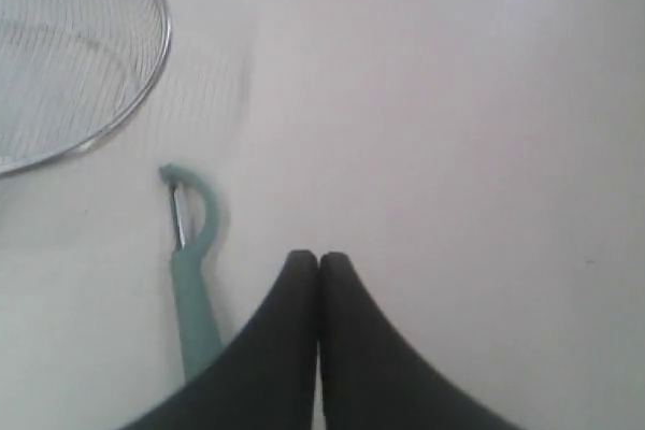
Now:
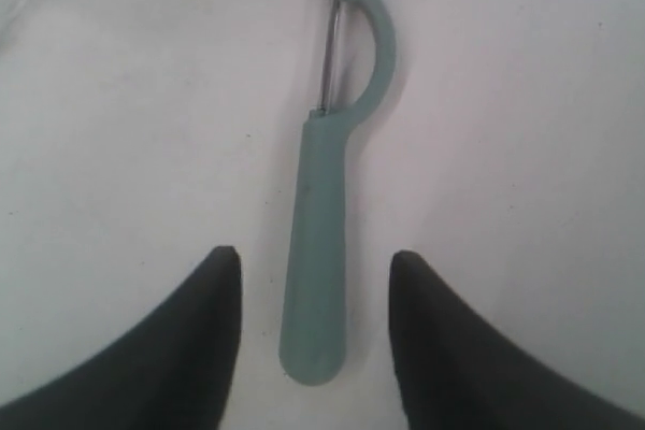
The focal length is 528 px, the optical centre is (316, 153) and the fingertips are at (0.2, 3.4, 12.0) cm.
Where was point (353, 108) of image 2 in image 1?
[198, 239]
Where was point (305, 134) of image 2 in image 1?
[172, 266]
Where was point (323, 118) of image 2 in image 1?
[180, 252]
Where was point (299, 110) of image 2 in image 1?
[166, 256]
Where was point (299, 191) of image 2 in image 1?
[176, 303]
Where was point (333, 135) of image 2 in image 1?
[190, 260]
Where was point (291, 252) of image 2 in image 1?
[179, 339]
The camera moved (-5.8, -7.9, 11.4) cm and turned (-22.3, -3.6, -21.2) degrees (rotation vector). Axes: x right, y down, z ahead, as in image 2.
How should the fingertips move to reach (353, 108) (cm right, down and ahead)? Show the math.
In image 1: (198, 239)
Lens distortion: small
Without the rotation = (198, 239) rotated by (22.3, 3.6, 21.2) degrees = (244, -8)
Parallax in y = -8 - 108 = -116 px
Pixels from centre = -8 - 153 = -161 px
Depth = (focal length * move down - pixels from centre * move ahead) / parallax = (528 * (-7.9) - (-161) * 11.4) / (-116) = (-4171.2 - (-1835.4)) / (-116) = -2335.8 / (-116) = 20.1 cm
Right of the camera = (x - centre x) * depth / focal length = (353 - 316) * 20.1 / 528 = 1.4 cm
Down from the camera = (y - centre y) * depth / focal length = (108 - 153) * 20.1 / 528 = -1.7 cm
From the fingertips = (right, down, depth) - fingertips = (1.4, -1.7, 20.1) - (0.2, 3.4, 12.0) = (1.2, -5.1, 8.1) cm
Between the fingers? no
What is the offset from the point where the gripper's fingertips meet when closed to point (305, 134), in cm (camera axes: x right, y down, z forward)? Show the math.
In image 1: (172, 266)
Lens distortion: small
Without the rotation = (172, 266) rotated by (22.3, 3.6, 21.2) degrees = (212, 8)
Parallax in y = 8 - 134 = -126 px
Pixels from centre = 8 - 153 = -145 px
Depth = (focal length * move down - pixels from centre * move ahead) / parallax = (528 * (-7.9) - (-145) * 11.4) / (-126) = (-4171.2 - (-1653)) / (-126) = -2518.2 / (-126) = 20.0 cm
Right of the camera = (x - centre x) * depth / focal length = (305 - 316) * 20.0 / 528 = -0.4 cm
Down from the camera = (y - centre y) * depth / focal length = (134 - 153) * 20.0 / 528 = -0.7 cm
From the fingertips = (right, down, depth) - fingertips = (-0.4, -0.7, 20.0) - (0.2, 3.4, 12.0) = (-0.6, -4.1, 8.0) cm
Between the fingers? no
